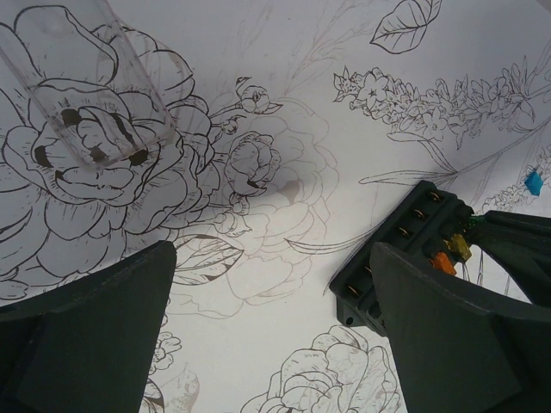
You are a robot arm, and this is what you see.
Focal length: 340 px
In this image, the depth of point (342,175) is roughly 0.19 m.
In this image, the depth of point (277,341) is roughly 0.20 m.
In this image, the depth of point (137,329) is roughly 0.11 m.
In this image, the depth of point (61,312) is roughly 0.07 m.
In this image, the depth of point (535,138) is roughly 0.26 m.
In this image, the depth of point (306,39) is roughly 0.17 m.
